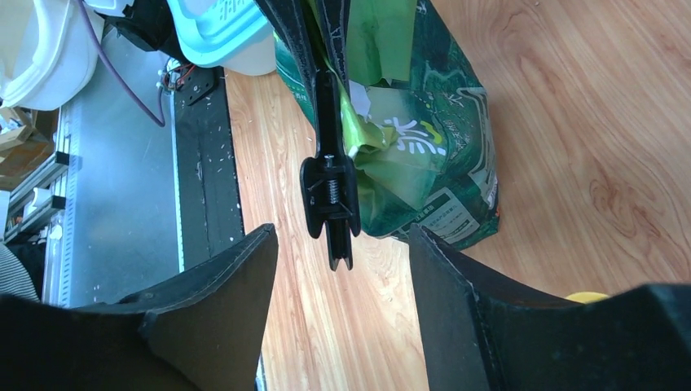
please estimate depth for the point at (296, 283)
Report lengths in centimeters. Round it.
39 cm
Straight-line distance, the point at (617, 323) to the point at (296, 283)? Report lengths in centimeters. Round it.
37 cm
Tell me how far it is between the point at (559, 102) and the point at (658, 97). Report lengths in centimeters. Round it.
6 cm
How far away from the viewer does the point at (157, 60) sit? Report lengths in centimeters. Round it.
66 cm
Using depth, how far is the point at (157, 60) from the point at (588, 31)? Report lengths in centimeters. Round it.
68 cm
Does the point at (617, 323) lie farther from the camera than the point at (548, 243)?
nope
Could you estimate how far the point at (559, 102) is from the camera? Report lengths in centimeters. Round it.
28 cm
